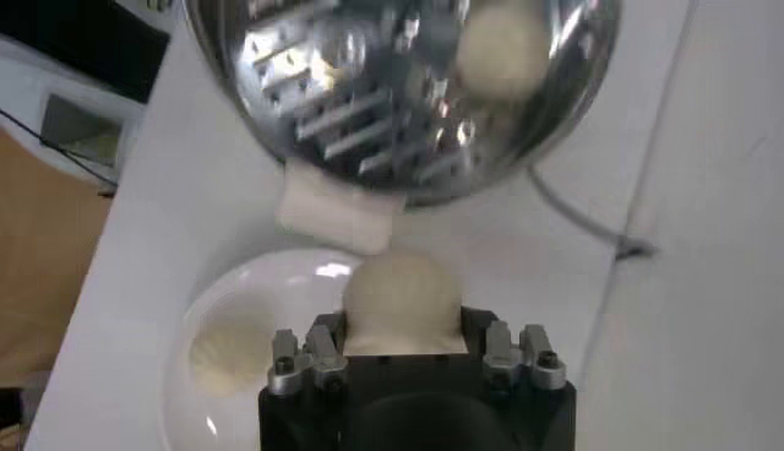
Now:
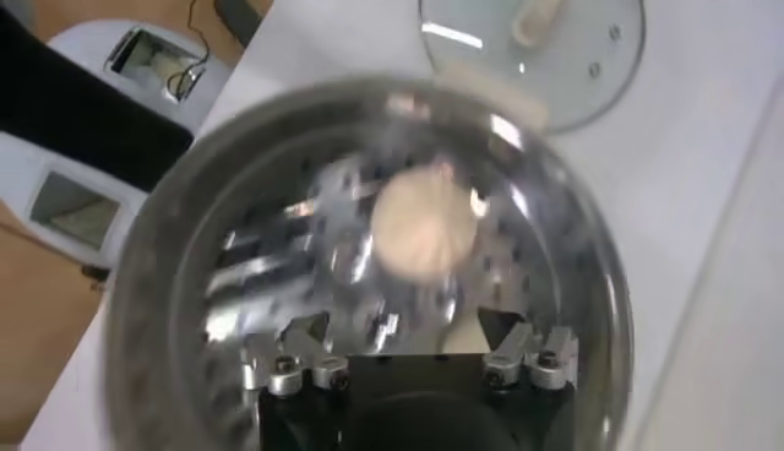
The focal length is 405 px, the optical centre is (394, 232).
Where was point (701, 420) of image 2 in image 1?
[691, 172]
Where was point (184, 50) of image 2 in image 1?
out of view
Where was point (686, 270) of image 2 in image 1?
[667, 40]
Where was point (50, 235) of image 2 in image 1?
[62, 161]
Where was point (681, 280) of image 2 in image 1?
[663, 49]
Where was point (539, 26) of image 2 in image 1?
out of view
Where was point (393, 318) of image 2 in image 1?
[414, 21]
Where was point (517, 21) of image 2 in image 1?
out of view
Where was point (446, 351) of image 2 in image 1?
[463, 42]
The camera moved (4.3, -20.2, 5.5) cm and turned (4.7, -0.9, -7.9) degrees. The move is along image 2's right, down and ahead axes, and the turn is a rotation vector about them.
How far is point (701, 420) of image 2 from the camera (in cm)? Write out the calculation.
Same point in image 1: (691, 172)
Lens distortion: small
Corrected for the turn = (691, 172) rotated by (-4.7, 0.9, 7.9) degrees = (703, 247)
Parallax in y = 247 - 420 = -173 px
Pixels from centre = 247 - 232 = 15 px
Depth = (focal length · move down - pixels from centre · move ahead) / parallax = (405 · (-20.2) - 15 · 5.5) / (-173) = (-8181 - 82.5) / (-173) = -8263.5 / (-173) = 47.8 cm
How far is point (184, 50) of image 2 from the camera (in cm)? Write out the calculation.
Same point in image 1: out of view, so can't triangulate
Depth ≈ 97.9 cm
